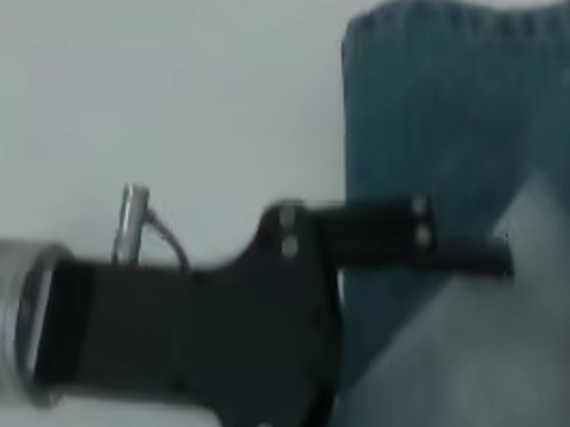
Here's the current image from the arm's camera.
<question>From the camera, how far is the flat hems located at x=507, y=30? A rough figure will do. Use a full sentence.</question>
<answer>Looking through the camera, the flat hems located at x=507, y=30 is about 60 cm away.</answer>
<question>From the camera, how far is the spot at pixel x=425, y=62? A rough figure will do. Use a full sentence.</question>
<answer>Looking through the camera, the spot at pixel x=425, y=62 is about 59 cm away.</answer>
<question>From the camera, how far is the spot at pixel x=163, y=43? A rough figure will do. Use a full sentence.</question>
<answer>Looking through the camera, the spot at pixel x=163, y=43 is about 72 cm away.</answer>
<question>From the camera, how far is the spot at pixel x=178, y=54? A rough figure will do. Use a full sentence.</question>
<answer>Looking through the camera, the spot at pixel x=178, y=54 is about 71 cm away.</answer>
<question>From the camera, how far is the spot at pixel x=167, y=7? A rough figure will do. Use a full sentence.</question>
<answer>Looking through the camera, the spot at pixel x=167, y=7 is about 75 cm away.</answer>
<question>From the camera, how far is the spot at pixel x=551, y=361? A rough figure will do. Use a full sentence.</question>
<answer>Looking through the camera, the spot at pixel x=551, y=361 is about 49 cm away.</answer>
